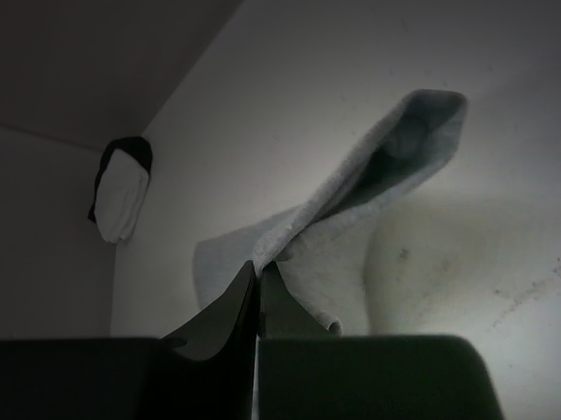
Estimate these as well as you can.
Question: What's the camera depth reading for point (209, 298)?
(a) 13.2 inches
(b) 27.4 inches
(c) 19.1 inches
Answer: c

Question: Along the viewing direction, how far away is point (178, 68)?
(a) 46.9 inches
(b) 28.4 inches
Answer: b

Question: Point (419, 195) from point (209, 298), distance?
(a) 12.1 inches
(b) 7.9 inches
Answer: a

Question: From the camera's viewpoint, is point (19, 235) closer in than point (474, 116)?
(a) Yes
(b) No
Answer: b

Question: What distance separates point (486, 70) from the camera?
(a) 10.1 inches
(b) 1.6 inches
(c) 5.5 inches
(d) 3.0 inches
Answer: a

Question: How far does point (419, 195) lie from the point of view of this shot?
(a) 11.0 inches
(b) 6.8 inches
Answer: a

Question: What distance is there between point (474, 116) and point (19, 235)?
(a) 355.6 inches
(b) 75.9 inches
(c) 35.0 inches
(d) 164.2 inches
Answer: c

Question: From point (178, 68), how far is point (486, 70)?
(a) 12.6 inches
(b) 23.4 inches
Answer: b

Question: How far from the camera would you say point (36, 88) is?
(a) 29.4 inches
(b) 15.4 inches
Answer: a

